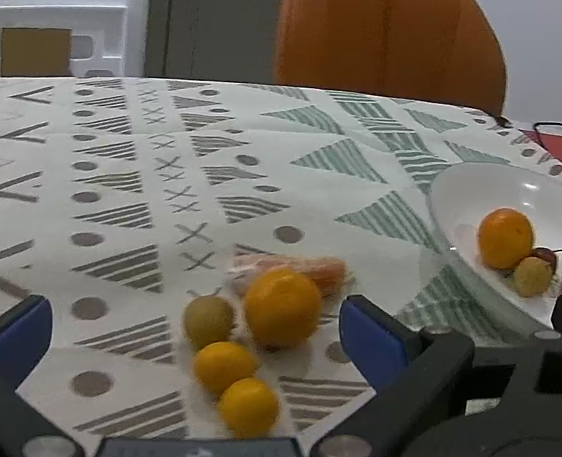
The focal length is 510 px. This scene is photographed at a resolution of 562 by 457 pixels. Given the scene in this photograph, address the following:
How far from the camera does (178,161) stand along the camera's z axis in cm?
37.7

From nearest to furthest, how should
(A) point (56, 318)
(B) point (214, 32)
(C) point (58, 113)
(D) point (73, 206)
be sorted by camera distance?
(A) point (56, 318), (D) point (73, 206), (C) point (58, 113), (B) point (214, 32)

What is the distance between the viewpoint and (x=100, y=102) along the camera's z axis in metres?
0.438

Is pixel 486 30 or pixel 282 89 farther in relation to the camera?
pixel 486 30

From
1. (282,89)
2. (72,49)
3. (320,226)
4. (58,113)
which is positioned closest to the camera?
(320,226)

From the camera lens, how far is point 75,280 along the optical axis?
9.93 inches

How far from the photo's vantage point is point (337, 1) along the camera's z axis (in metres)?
0.744

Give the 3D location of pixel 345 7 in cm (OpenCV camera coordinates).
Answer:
(11.4, -35.0, 75.6)

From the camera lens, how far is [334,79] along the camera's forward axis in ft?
2.514

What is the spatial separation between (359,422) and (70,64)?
1.735 m

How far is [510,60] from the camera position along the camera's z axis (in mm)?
1220

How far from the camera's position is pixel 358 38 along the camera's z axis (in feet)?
2.598

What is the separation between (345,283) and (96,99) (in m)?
0.300

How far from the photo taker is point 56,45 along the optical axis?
4.812 ft

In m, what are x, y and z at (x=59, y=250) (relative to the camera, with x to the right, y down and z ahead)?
(-0.123, 0.014, 0.263)

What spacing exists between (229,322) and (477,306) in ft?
0.538

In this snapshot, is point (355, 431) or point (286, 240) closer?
point (355, 431)

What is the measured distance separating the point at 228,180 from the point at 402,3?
0.642 m

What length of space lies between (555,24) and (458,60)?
0.438m

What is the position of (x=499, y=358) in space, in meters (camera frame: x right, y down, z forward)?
(0.045, 0.027, 0.094)

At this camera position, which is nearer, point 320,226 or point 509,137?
point 320,226

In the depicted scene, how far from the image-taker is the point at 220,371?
21.4 centimetres

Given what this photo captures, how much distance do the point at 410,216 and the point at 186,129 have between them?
200 millimetres
